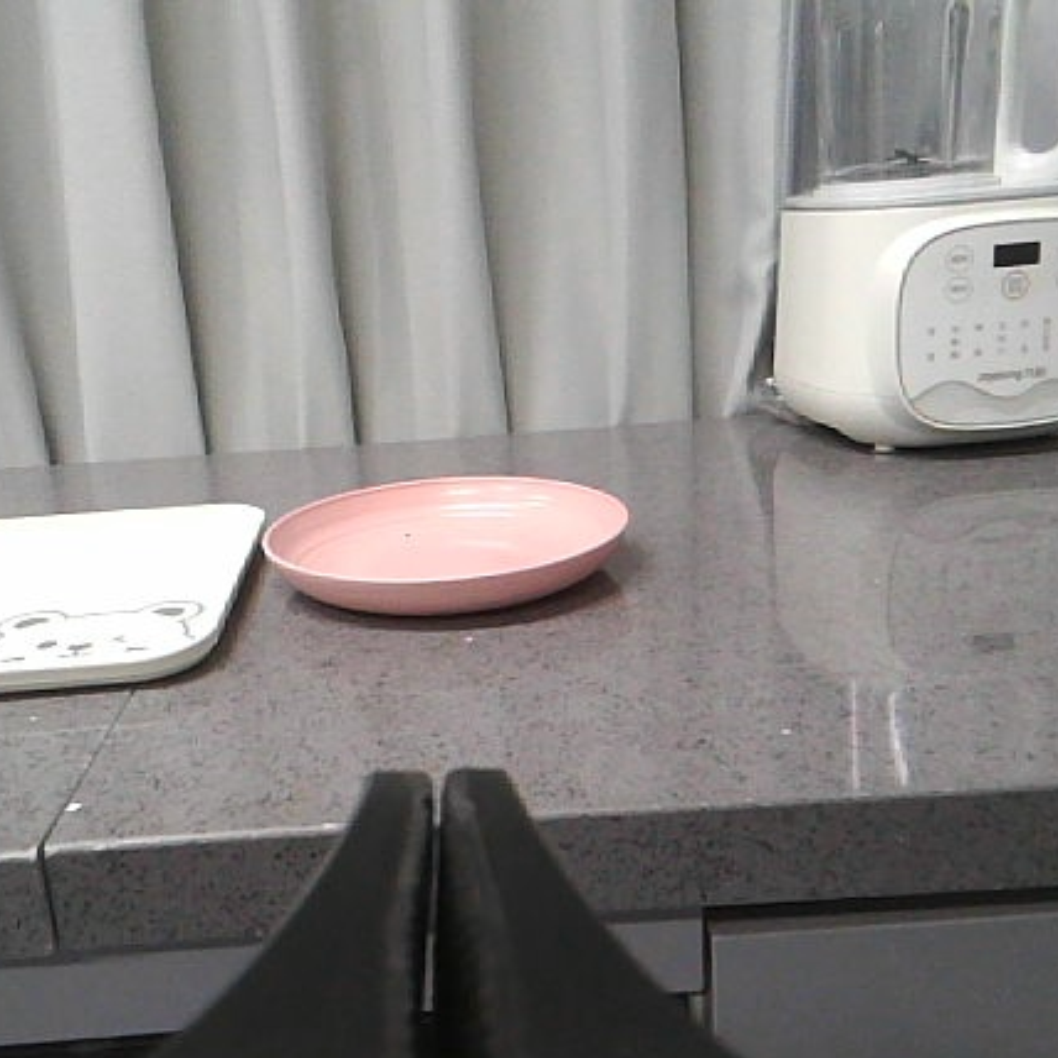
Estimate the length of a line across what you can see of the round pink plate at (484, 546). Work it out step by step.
Actual span ≈ 19.1 cm
Edges: (263, 546), (614, 546)
Span in the image = 614 - 263 = 351 px
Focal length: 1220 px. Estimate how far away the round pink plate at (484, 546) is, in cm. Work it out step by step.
Distance from the camera = focal length × actual span / span in the image = 1220 × 19.1 / 351 = 66.4 cm
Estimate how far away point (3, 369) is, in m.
1.017
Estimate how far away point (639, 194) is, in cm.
98.2
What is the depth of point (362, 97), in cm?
97.9
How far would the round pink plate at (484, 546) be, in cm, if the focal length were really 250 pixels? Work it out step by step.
Distance from the camera = focal length × actual span / span in the image = 250 × 19.1 / 351 = 13.6 cm
